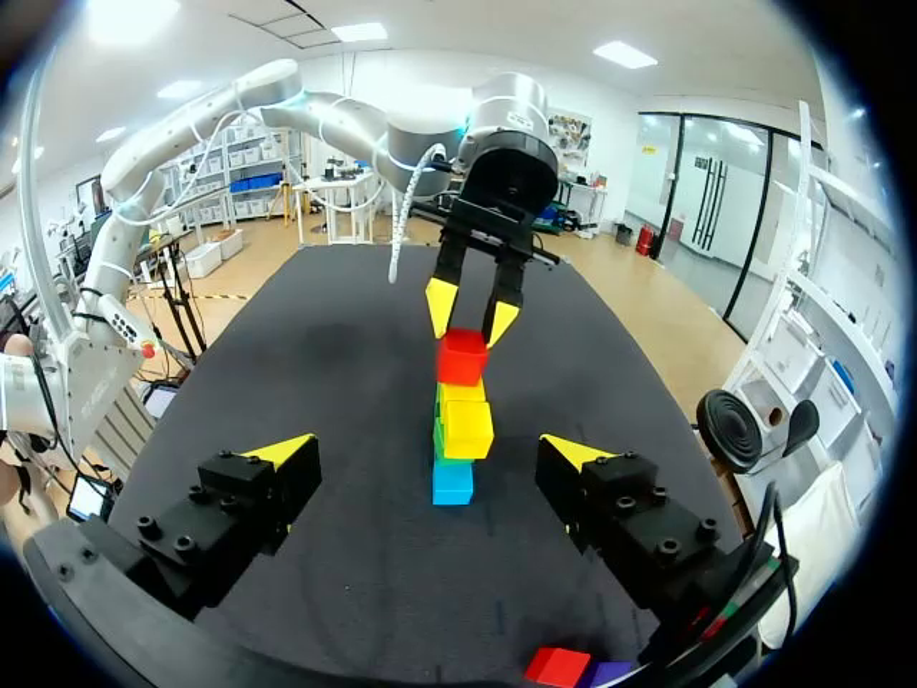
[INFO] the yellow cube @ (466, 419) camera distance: 8 inches.
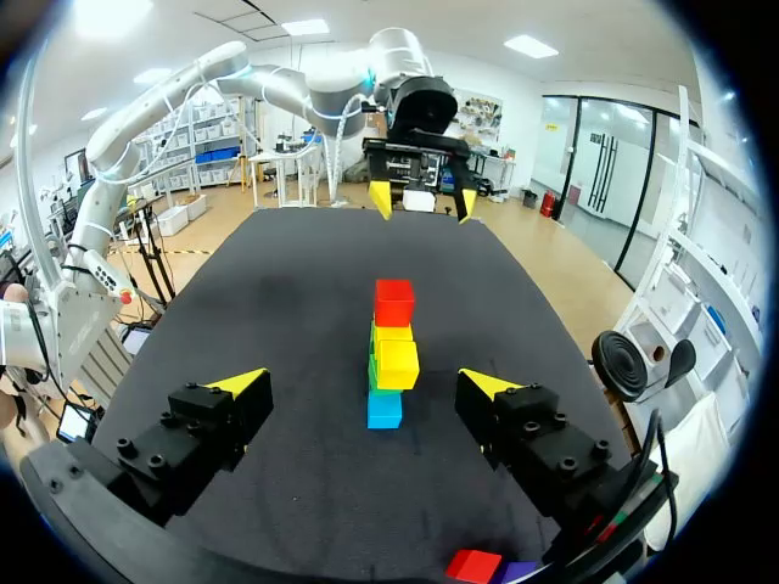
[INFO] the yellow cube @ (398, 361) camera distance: 8 inches.
